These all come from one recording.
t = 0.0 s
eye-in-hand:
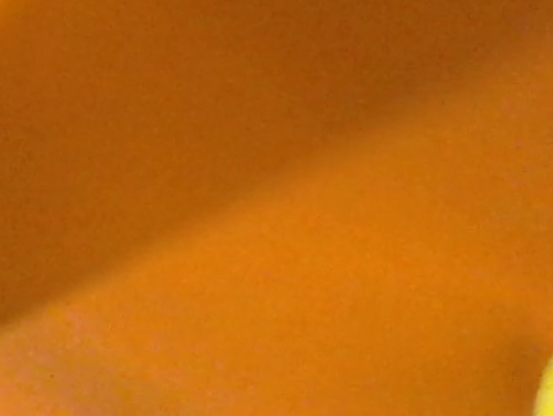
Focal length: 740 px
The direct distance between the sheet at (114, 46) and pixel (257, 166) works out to 0.9 in.
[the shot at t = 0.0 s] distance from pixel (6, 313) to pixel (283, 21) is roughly 1.9 in
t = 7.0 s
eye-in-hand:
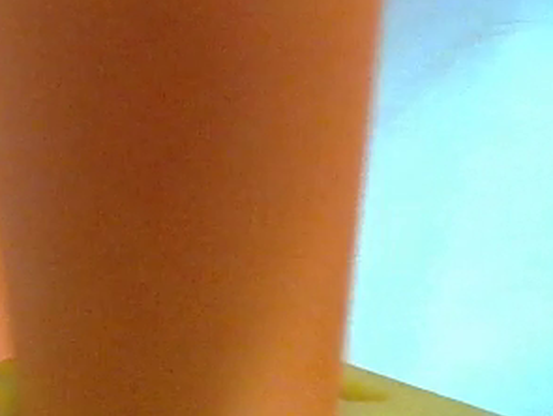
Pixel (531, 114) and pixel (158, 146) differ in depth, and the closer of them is pixel (158, 146).
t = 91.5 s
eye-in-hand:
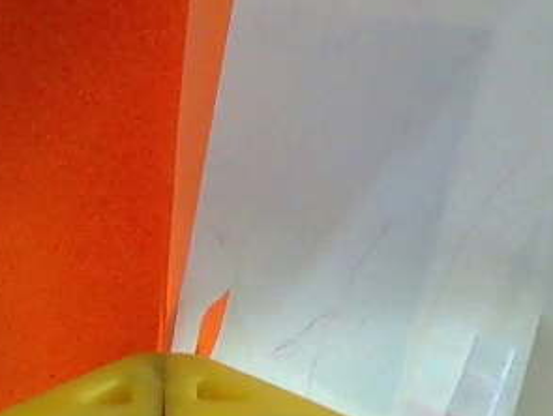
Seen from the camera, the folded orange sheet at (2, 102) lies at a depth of 4.9 in.
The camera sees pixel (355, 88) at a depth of 10.0 in.
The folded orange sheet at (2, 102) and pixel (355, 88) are 5.9 in apart.
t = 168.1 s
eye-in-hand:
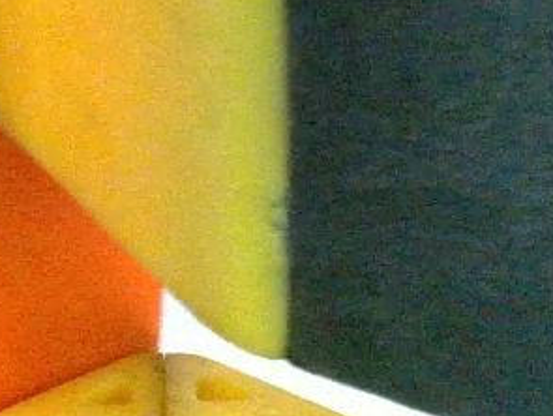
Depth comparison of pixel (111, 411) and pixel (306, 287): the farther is pixel (111, 411).
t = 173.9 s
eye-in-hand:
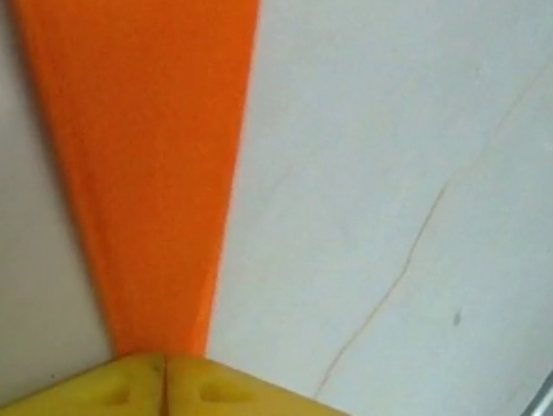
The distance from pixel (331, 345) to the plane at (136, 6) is 2.8 in.
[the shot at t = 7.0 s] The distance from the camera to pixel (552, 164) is 6.8 in.
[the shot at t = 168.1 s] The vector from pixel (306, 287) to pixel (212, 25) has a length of 0.7 in.
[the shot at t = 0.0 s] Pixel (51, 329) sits 3.6 in from the camera.
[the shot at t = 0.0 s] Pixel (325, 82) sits 3.3 in from the camera.
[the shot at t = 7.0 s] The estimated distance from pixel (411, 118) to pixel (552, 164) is 1.7 in.
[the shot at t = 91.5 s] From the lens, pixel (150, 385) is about 3.3 in away.
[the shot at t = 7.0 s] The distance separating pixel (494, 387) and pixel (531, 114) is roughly 2.6 in.
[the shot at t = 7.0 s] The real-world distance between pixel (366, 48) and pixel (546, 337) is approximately 3.9 in.
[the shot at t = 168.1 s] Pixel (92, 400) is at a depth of 3.1 in.
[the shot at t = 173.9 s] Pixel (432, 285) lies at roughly 5.6 in from the camera.
